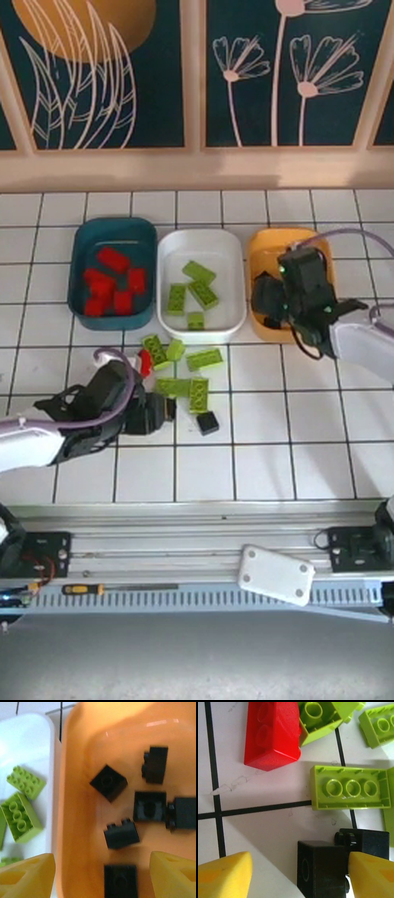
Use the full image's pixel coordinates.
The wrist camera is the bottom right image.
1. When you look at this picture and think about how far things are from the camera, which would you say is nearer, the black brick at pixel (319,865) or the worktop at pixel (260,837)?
the black brick
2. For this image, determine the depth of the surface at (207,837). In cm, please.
10.2 centimeters
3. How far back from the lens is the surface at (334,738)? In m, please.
0.138 meters
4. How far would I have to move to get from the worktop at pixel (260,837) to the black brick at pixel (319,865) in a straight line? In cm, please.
4.5 centimeters
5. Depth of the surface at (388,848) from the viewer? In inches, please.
3.9 inches
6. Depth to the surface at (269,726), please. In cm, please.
9.4 centimeters
